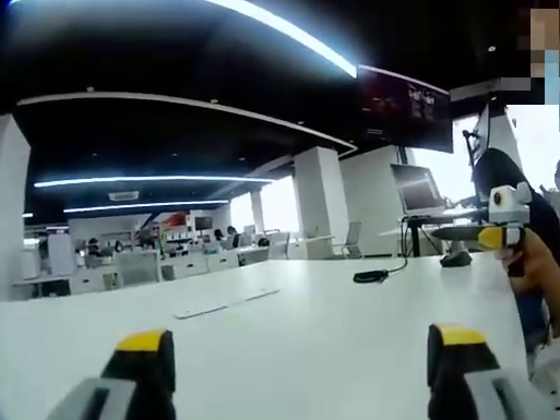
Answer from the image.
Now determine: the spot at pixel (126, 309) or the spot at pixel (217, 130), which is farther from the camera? The spot at pixel (217, 130)
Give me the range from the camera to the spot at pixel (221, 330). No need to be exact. 37cm
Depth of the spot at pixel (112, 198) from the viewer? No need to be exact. 504cm
